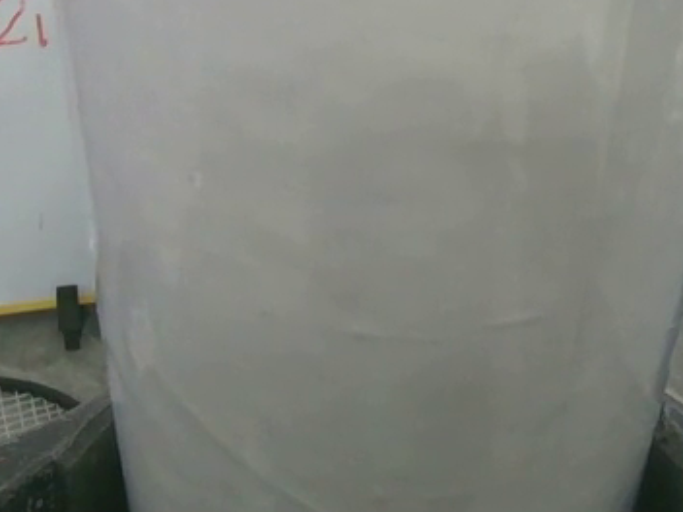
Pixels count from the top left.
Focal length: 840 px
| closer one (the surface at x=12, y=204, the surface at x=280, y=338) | The surface at x=280, y=338. |
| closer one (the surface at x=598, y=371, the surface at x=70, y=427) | The surface at x=598, y=371. |
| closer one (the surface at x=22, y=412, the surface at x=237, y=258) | The surface at x=237, y=258. |
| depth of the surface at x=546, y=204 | 2.6 inches. |
